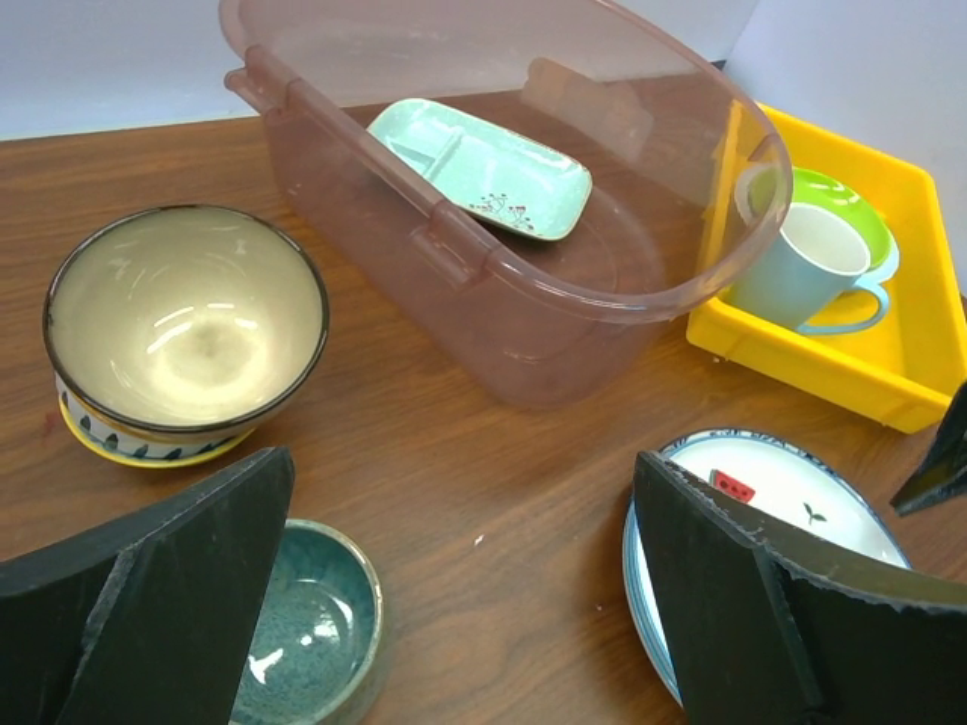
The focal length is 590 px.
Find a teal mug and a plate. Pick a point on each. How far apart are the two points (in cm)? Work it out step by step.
Teal mug: pixel (818, 260), depth ≈ 48.1 cm
Plate: pixel (519, 185), depth ≈ 58.3 cm
Gap across the image ≈ 25.9 cm
Depth gap = 58.3 − 48.1 = 10.2 cm
Distance = √(gap across the image² + depth gap²) = √(25.9² + 10.2²) = 27.8 cm
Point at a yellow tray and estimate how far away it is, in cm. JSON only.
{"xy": [857, 373], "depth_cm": 46.8}
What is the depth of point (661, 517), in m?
0.13
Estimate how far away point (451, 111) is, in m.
0.60
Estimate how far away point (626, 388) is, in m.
0.48
